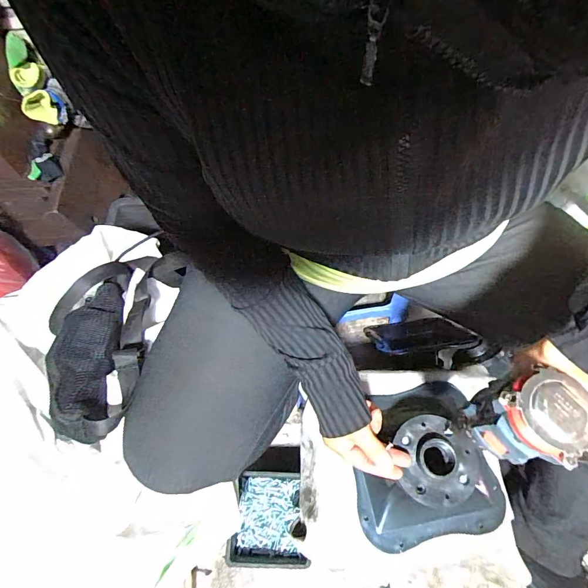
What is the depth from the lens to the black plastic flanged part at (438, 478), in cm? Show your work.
Edges: (374, 395), (410, 549)
Actual size across the view ≈ 19.5 cm
Size in pixels = √((410 − 374)² + (549 − 395)²) = 158 px
Focal length ≈ 370 px
Depth = focal length × actual size / size in pixels = 370 × 19.5 / 158 = 45.7 cm
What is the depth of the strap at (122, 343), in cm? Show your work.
Edges: (147, 257), (68, 438)
Actual size across the view ≈ 25.4 cm
Size in pixels = √((147 − 68)² + (438 − 257)²) = 197 px
Depth = focal length × actual size / size in pixels = 370 × 25.4 / 197 = 47.7 cm
